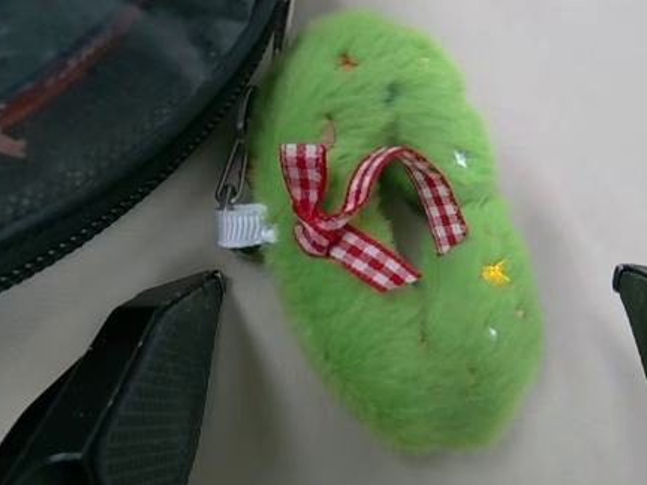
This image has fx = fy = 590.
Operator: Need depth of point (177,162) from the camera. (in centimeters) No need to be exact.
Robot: Roughly 10 centimeters from the viewpoint.
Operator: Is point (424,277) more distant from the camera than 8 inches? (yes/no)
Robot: no
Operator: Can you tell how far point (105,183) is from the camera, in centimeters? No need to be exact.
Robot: Around 9 centimeters.
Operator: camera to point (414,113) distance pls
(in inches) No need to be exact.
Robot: The depth is 4 inches.
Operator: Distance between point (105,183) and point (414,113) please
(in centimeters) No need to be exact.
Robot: Estimated: 6 centimeters.
